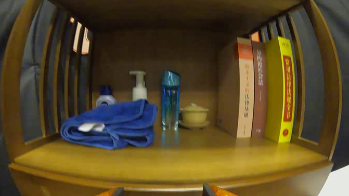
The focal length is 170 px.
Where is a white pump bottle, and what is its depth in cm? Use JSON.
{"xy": [139, 85], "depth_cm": 50.9}
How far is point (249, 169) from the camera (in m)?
0.214
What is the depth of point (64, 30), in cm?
32.1
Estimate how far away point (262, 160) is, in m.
0.241
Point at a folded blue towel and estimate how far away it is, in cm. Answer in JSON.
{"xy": [113, 126], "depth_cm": 30.8}
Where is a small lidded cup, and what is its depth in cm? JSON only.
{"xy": [194, 115], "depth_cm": 46.9}
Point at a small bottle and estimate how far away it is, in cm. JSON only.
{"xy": [105, 95], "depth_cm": 50.6}
